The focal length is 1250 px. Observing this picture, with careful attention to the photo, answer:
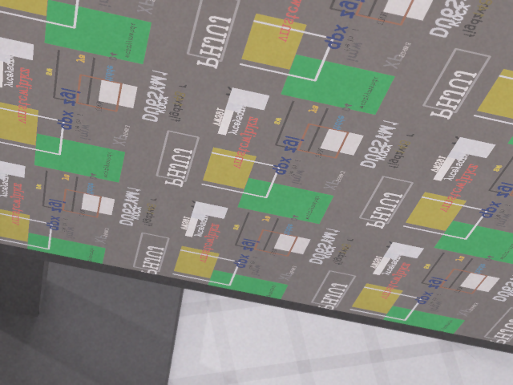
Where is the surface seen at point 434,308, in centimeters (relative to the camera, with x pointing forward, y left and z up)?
(64.1, -9.2, -6.0)

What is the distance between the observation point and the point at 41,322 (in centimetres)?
73.5

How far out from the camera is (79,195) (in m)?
0.58

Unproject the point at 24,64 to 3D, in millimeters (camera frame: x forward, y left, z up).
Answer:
(500, 93, 51)

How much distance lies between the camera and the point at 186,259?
628 mm

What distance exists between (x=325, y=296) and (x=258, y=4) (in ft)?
0.76

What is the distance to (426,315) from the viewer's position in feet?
2.13

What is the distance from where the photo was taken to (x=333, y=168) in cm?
53.8

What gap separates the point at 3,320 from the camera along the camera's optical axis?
73.1 centimetres

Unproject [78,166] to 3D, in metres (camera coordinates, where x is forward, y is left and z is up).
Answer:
(0.563, 0.081, 0.012)

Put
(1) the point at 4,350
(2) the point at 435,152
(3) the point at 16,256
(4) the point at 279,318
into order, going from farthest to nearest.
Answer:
(4) the point at 279,318
(1) the point at 4,350
(3) the point at 16,256
(2) the point at 435,152

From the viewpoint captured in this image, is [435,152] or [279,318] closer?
[435,152]

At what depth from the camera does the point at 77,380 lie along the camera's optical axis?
722mm

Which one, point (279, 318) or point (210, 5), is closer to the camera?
point (210, 5)

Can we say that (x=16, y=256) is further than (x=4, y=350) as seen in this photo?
No

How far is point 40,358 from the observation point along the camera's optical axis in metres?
0.72

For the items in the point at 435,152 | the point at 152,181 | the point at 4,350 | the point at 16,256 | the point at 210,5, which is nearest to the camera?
the point at 210,5

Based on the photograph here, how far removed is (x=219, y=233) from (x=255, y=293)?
6.3cm

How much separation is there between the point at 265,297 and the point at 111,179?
0.13m

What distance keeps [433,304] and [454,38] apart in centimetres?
21.7

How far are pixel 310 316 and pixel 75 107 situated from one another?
305mm

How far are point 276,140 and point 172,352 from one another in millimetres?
255

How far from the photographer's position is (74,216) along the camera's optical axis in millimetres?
604
